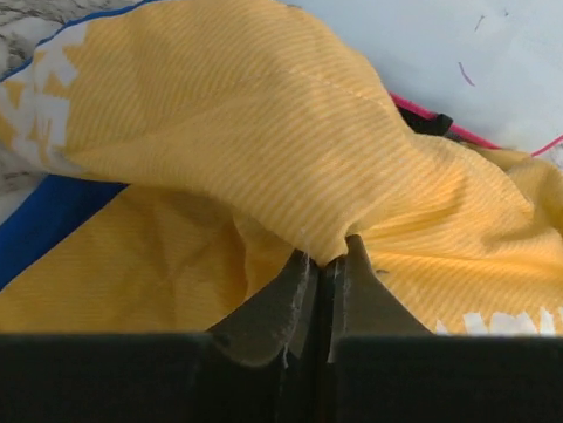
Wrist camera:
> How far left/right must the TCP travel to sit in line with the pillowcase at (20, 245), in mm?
It comes to 129mm to the left.
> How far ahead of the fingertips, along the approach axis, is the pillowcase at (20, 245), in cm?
That'd be 3.0cm.
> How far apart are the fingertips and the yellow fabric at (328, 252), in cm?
3.1cm in a straight line.
